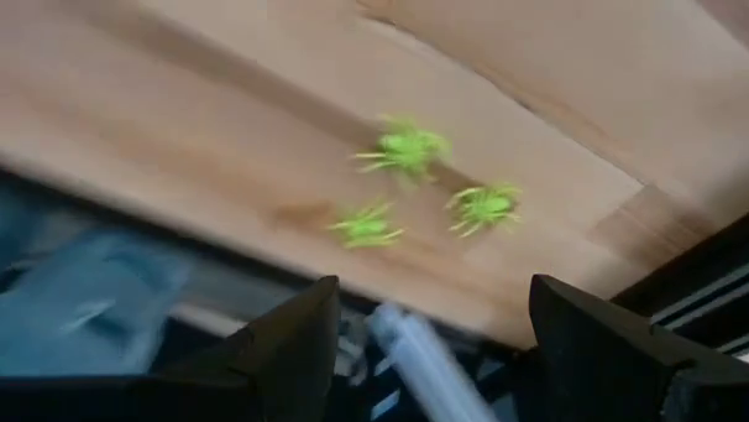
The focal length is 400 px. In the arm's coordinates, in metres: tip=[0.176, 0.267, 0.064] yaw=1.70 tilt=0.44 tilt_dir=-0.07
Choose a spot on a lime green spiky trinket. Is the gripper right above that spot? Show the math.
Lime green spiky trinket: at (410, 146)
Going straight down, the gripper lands at: (447, 148)
Error right in the picture ~ -0.014 m
Error up in the picture ~ 0.001 m
Picture right, in the arm's axes = (cos(yaw), sin(yaw)) = (cos(1.70), sin(1.70)) = (-0.129, 0.992)
Picture up, in the arm's axes = (-sin(yaw), cos(yaw)) = (-0.992, -0.129)
Move = error right * picture right + error up * picture up = -0.014 * (-0.129, 0.992) + 0.001 * (-0.992, -0.129) = (0.001, -0.014) m
Goal = tip + move = (0.176, 0.267) + (0.001, -0.014) = (0.177, 0.253) m
Length of the move = sqrt(0.001**2 + (-0.014)**2) = 0.014 m
Lined up (within 0.02 m)? 0.014 < 0.02, so yes
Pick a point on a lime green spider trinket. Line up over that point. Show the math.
Lime green spider trinket: at (482, 204)
Going straight down, the gripper lands at: (447, 148)
Error right in the picture ~ 0.018 m
Error up in the picture ~ -0.027 m
Picture right, in the arm's axes = (cos(yaw), sin(yaw)) = (cos(1.70), sin(1.70)) = (-0.129, 0.992)
Picture up, in the arm's axes = (-sin(yaw), cos(yaw)) = (-0.992, -0.129)
Move = error right * picture right + error up * picture up = 0.018 * (-0.129, 0.992) + (-0.027) * (-0.992, -0.129) = (0.024, 0.021) m
Goal = tip + move = (0.176, 0.267) + (0.024, 0.021) = (0.200, 0.288) m
Length of the move = sqrt(0.024**2 + 0.021**2) = 0.032 m
Lined up before the move (within 0.02 m)? 0.032 >= 0.02, so no
